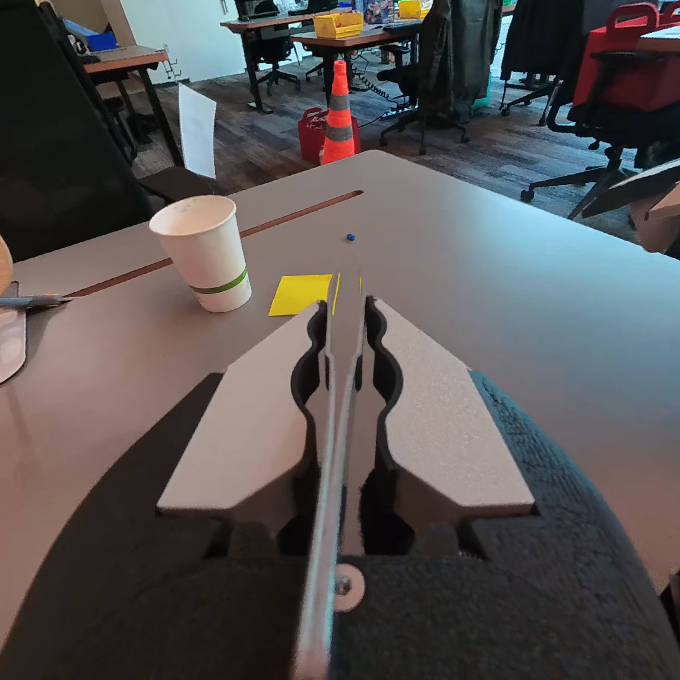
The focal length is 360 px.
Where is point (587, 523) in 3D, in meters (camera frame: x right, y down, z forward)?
(0.042, 0.031, 0.061)

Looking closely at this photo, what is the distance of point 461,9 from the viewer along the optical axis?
6.745 ft

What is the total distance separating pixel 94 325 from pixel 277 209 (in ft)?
1.099

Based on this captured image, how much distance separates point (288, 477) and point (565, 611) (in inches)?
1.81

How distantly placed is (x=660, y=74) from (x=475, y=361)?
165.2cm

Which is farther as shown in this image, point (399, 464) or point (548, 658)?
point (399, 464)

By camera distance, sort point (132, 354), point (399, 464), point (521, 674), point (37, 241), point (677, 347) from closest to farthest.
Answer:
point (521, 674)
point (399, 464)
point (677, 347)
point (132, 354)
point (37, 241)

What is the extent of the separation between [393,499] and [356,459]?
221 mm

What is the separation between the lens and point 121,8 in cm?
497.2

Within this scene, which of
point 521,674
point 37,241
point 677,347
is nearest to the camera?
point 521,674

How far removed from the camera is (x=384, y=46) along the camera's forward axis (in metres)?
2.382

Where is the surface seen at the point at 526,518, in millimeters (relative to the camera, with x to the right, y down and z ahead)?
(32, 31, 62)

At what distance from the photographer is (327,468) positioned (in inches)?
2.80

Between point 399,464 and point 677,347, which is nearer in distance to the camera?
point 399,464

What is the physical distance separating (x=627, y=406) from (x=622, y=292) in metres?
0.162

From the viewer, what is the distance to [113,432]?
332 millimetres

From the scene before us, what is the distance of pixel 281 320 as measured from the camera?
0.418 meters

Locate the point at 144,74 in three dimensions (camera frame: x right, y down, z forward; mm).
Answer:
(-1083, -1465, 2021)

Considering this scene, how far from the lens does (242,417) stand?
0.082 meters

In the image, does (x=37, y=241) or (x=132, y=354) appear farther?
(x=37, y=241)

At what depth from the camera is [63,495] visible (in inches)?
11.57

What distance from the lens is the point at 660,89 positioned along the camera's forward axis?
127.0 centimetres

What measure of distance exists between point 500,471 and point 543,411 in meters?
0.269
